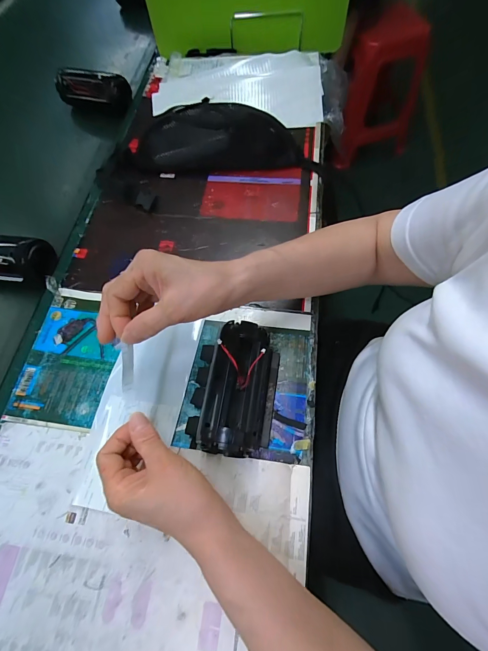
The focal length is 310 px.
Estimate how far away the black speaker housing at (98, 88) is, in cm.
64.9
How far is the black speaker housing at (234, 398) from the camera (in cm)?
35.4
